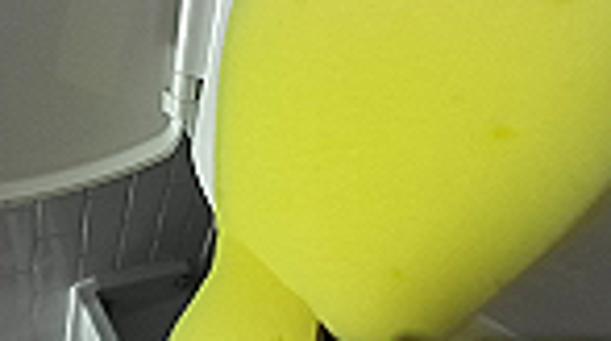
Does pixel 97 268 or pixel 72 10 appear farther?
pixel 97 268

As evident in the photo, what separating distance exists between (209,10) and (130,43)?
0.227 feet

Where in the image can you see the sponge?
(421, 147)

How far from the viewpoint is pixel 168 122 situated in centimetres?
32.4

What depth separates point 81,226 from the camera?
0.680m

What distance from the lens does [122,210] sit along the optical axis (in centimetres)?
72.1

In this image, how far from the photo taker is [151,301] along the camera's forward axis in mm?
930

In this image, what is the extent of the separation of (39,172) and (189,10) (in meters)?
0.175

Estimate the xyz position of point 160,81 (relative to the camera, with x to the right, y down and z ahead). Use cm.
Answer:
(-12.5, -7.7, 30.7)

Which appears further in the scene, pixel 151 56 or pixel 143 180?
pixel 143 180

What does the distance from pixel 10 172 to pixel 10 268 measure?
50.7 cm

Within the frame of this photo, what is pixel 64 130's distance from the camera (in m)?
0.281

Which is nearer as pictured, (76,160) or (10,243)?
(76,160)

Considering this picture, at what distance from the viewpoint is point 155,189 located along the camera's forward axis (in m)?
0.745

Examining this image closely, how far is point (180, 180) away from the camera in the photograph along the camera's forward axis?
2.545 ft

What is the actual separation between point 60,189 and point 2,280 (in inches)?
20.81

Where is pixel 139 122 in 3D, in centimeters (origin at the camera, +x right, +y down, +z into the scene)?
(-14.5, -4.2, 31.1)

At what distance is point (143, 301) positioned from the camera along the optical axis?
91.0 centimetres
